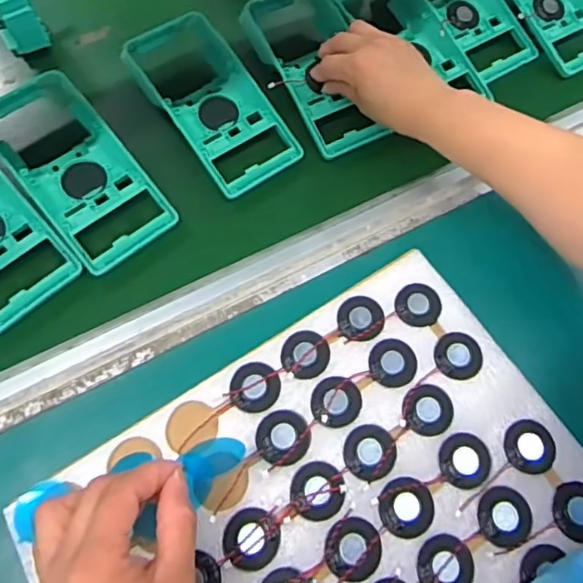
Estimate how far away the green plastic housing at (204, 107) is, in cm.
52.1
